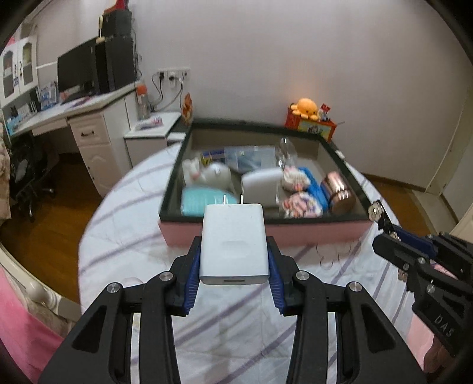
[request] Which way should the gripper drift, left or right, to bump into the copper cup?
[reply] Right
[request] If a finger tracing straight across the picture must touch the white charger block near column 233, row 248 before the copper cup, does it start from the right or left?
[reply] Left
[request] Judging sizes from this photo as if everything were the same distance away, would you overestimate or underestimate the size of the white charger block near column 233, row 248 relative to the copper cup?
[reply] Overestimate
[request] If the camera faces along -z, as in OpenGL, which would have the smaller z coordinate, the white charger block near column 233, row 248 or the copper cup?
[reply] The copper cup
